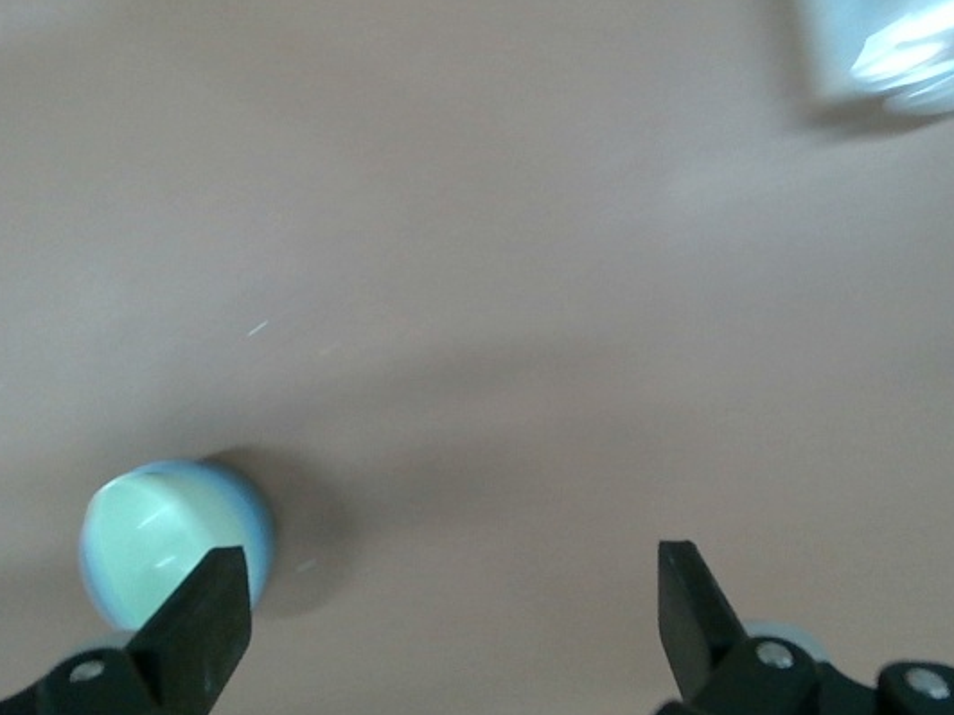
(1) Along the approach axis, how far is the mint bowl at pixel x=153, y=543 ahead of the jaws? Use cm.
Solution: 28.1 cm
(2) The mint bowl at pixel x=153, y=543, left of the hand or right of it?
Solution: left
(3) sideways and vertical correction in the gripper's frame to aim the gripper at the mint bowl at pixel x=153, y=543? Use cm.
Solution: left 21.6 cm / down 13.2 cm
